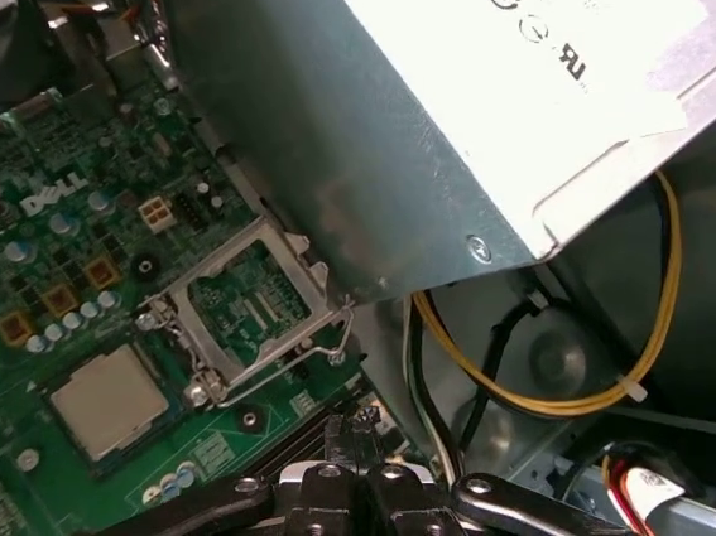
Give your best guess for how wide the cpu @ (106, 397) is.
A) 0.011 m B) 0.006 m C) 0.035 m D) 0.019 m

C) 0.035 m

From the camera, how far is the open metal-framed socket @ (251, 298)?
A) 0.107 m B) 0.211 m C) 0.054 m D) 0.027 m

B) 0.211 m

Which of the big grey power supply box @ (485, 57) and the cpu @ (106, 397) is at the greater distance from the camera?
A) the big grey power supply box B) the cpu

B) the cpu

